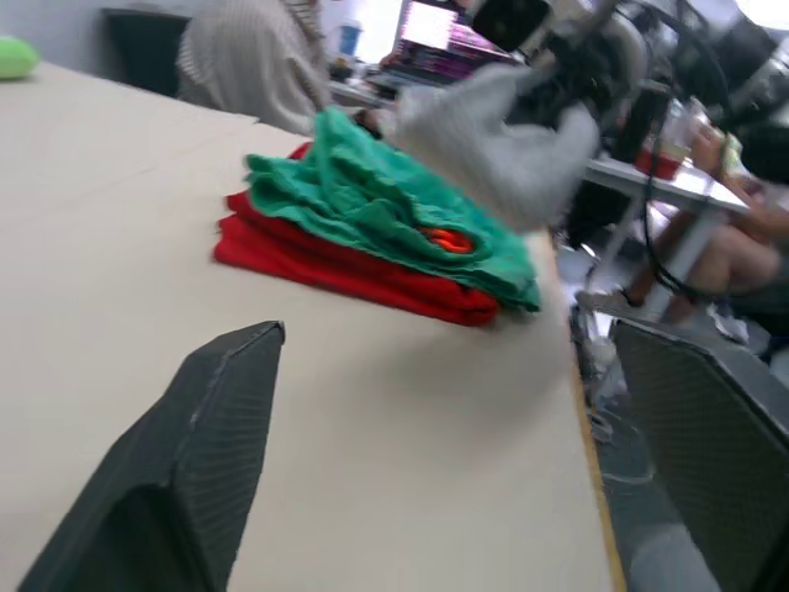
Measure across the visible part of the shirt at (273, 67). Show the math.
Physical span ≈ 29.2 cm
Endpoints: (178, 67), (326, 67)
Apparent span = 326 − 178 = 148 px
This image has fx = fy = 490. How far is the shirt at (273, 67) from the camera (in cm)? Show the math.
Distance = focal length × physical span ÷ apparent span = 490 × 29.2 ÷ 148 = 96.7 cm
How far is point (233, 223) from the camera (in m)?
0.354
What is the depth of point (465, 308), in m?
0.328
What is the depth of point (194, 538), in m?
0.059
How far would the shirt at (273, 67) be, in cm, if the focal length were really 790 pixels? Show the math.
Distance = focal length × physical span ÷ apparent span = 790 × 29.2 ÷ 148 = 155.9 cm
